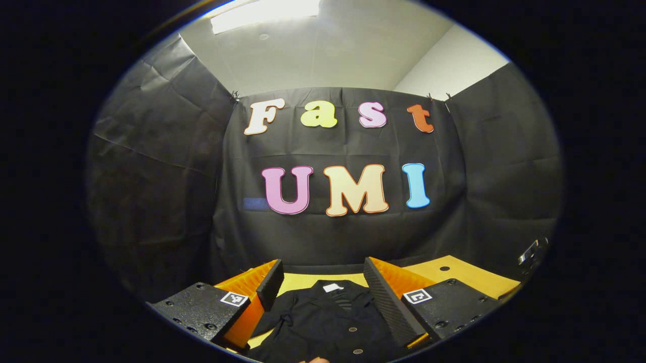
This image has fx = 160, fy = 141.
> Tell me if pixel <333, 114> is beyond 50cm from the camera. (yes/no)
yes
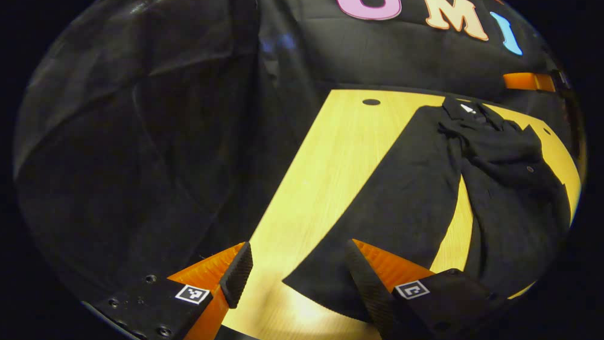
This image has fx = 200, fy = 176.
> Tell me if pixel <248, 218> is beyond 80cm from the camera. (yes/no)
no
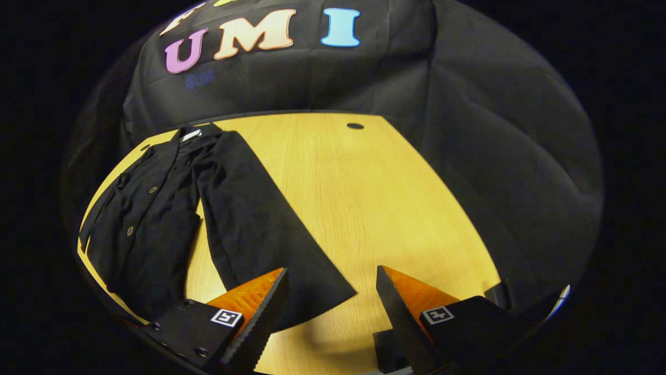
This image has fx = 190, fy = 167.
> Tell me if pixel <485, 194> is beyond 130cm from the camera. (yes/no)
no
